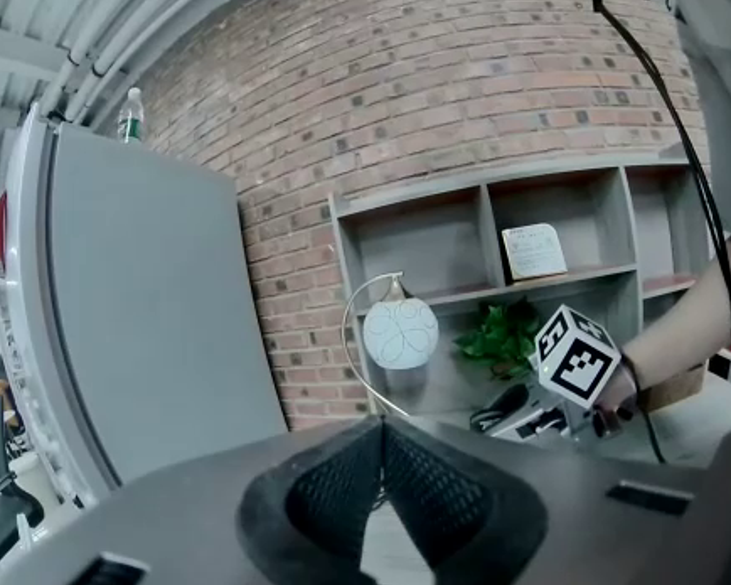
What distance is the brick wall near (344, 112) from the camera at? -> About 64.3 centimeters
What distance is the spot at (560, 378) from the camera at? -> About 21.0 centimeters
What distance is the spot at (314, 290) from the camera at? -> About 74.5 centimeters
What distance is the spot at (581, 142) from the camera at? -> About 46.9 centimeters
